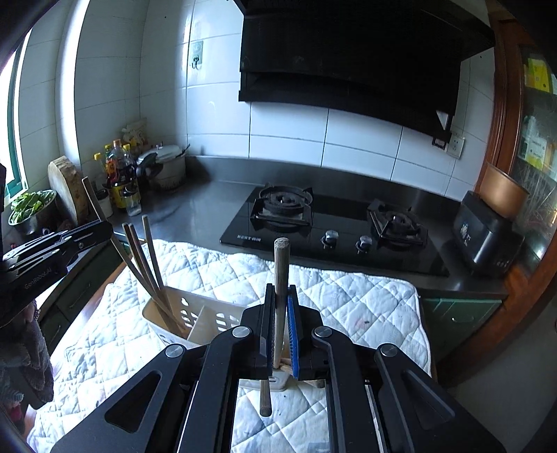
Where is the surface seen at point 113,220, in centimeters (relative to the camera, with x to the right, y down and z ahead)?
(-63.6, -6.4, 65.3)

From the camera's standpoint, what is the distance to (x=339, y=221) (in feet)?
2.415

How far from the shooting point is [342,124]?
0.762m

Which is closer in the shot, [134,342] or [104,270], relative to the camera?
[134,342]

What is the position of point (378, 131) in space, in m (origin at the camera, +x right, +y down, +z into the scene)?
(0.416, -0.436, 0.742)

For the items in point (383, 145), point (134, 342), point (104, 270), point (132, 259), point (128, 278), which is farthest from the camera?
point (383, 145)

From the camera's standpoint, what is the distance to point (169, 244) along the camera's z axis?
0.530m

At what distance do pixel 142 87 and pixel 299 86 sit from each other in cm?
83.5

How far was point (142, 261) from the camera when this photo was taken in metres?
0.218

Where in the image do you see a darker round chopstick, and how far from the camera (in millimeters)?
(280, 279), 104 millimeters

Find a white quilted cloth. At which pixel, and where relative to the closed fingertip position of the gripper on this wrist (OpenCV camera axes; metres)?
(348,296), offset (0.152, 0.091, 0.304)

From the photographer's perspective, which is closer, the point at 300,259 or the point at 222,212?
the point at 300,259

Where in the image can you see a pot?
(165, 166)

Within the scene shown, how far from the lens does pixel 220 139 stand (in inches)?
35.01

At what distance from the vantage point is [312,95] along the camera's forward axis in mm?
667

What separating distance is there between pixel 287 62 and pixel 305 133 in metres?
0.315

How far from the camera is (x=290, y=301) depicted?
105 millimetres

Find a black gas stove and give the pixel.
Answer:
(334, 230)

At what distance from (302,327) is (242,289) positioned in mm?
366

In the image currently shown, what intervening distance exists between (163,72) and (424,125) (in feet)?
3.961

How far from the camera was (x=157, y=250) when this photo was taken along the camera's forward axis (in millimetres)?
511
